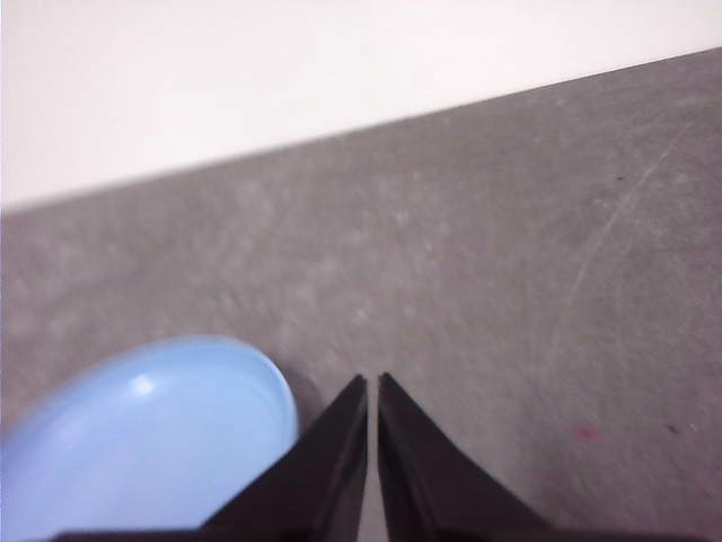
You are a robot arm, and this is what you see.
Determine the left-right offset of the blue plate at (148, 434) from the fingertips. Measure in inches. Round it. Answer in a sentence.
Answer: Seen from the wrist camera, the blue plate at (148, 434) is offset from the fingertips by 5 inches to the left.
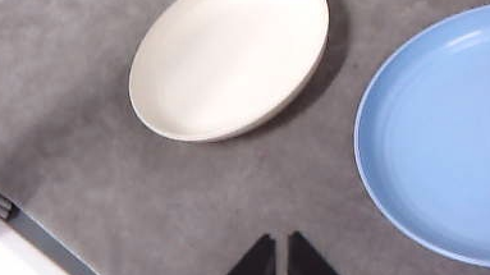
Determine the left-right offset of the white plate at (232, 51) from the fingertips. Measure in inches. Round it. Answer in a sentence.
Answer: Seen from the wrist camera, the white plate at (232, 51) is offset from the fingertips by 2 inches to the left.
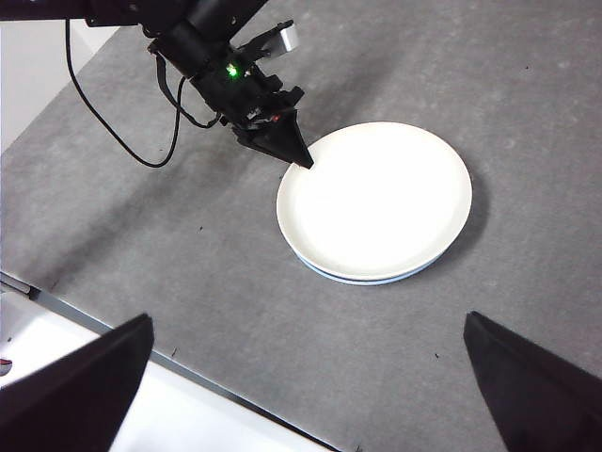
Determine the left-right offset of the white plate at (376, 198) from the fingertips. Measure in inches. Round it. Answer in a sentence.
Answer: Seen from the wrist camera, the white plate at (376, 198) is offset from the fingertips by 3 inches to the right.
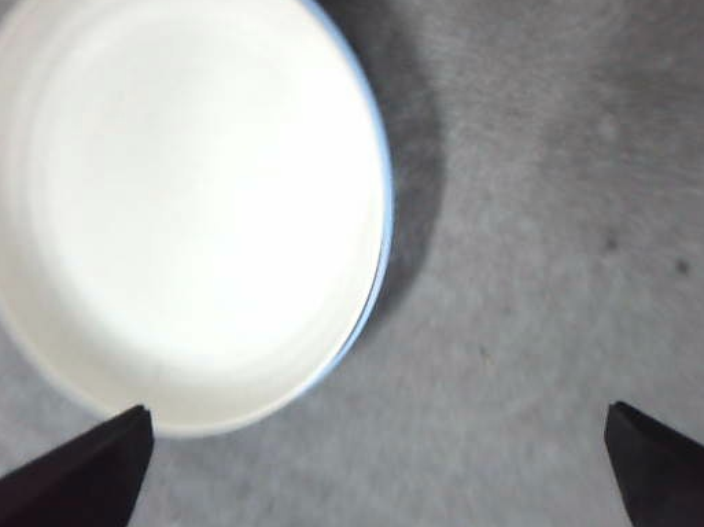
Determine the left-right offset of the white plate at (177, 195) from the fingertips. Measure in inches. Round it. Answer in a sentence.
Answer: Seen from the wrist camera, the white plate at (177, 195) is offset from the fingertips by 4 inches to the left.
